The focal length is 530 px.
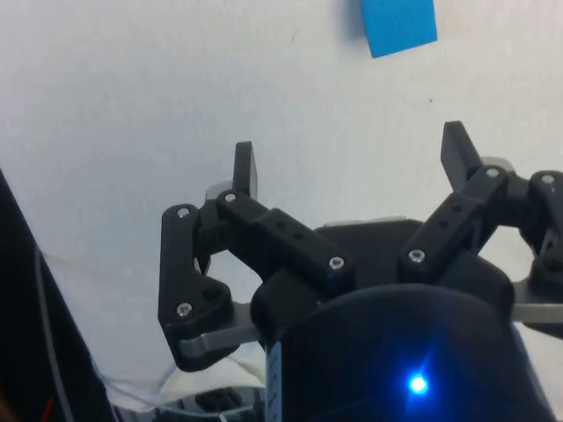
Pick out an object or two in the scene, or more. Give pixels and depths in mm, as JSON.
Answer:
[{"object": "blue cube", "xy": [398, 25], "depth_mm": 395}]

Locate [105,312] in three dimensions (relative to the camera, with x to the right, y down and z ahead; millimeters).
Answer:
(-232, 120, 700)

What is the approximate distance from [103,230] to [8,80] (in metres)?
0.188

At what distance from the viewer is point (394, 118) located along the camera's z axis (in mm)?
504

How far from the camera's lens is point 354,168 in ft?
1.781

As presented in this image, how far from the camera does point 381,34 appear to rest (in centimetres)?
40.0

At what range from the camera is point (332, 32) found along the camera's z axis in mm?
453

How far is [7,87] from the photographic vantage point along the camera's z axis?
492mm

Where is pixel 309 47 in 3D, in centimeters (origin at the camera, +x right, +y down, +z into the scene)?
(2.2, -14.9, 46.2)

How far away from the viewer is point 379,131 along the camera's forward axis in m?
0.515

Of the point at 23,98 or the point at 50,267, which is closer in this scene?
the point at 23,98

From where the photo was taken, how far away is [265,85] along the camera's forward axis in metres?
0.486

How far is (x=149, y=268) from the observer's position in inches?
25.46

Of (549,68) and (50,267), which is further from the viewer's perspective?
(50,267)

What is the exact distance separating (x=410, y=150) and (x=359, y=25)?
0.138 m

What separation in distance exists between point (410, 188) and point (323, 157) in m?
0.100

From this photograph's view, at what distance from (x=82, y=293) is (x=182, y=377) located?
20.8 centimetres

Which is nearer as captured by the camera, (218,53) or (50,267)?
(218,53)
